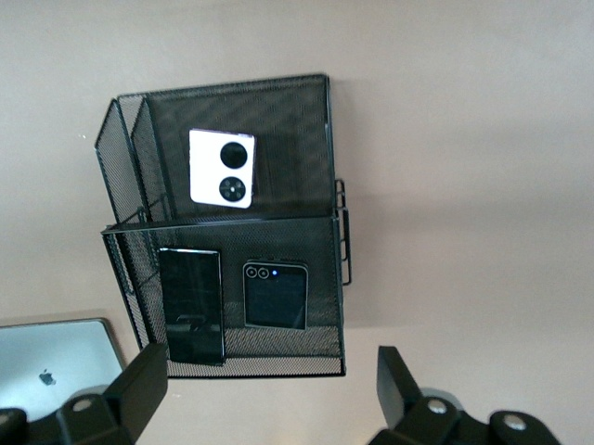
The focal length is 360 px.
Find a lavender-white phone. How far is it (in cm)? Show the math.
Pixel: (222, 169)
Edges: (217, 205), (223, 132)
Span in the image = √((223 - 217)² + (205 - 132)²) = 73 px
True span ≈ 8.6 cm
Distance = focal length · true span / span in the image = 360 · 8.6 / 73 = 42.4 cm
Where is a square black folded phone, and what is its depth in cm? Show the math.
Pixel: (275, 295)
Edges: (244, 293), (306, 297)
Span in the image = √((306 - 244)² + (297 - 293)²) = 62 px
True span ≈ 7.0 cm
Distance = focal length · true span / span in the image = 360 · 7.0 / 62 = 40.6 cm
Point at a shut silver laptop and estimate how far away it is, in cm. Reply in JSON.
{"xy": [52, 375], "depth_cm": 65.8}
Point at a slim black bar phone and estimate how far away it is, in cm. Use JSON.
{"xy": [191, 305], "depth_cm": 42.1}
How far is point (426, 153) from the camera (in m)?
0.47
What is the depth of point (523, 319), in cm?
54.4
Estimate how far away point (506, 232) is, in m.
0.50
